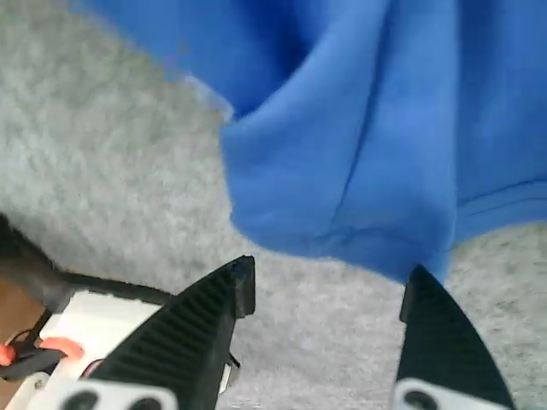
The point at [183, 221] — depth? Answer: 16.2 cm or so.
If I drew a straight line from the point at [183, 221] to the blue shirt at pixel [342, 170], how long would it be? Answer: It's about 7.2 cm.
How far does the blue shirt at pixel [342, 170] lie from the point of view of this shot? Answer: Looks like 12.9 cm.
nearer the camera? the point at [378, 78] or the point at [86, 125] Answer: the point at [378, 78]
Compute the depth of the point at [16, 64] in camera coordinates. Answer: Close to 12.7 cm.
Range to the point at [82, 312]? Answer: 20.0 cm or so.
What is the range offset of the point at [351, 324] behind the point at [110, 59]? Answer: Around 6.8 cm deeper.
